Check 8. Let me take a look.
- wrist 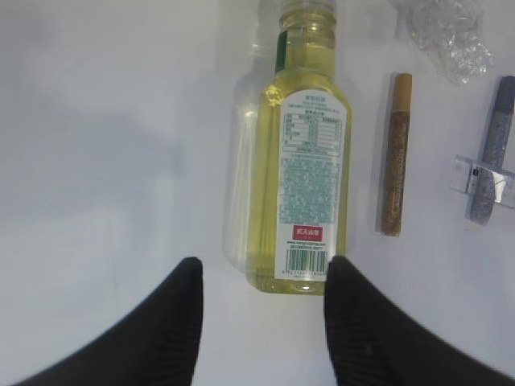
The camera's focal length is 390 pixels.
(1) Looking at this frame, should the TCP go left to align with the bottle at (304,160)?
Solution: nope
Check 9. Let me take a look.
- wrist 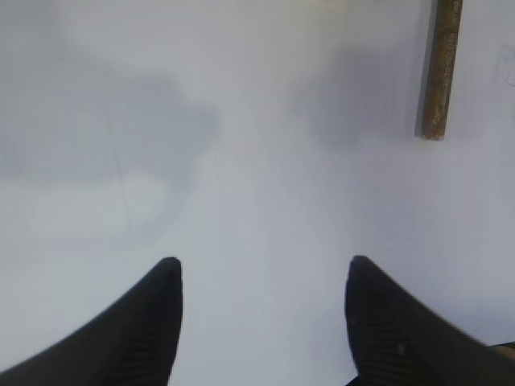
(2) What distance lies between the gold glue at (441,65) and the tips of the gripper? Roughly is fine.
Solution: The gap is 21 cm.
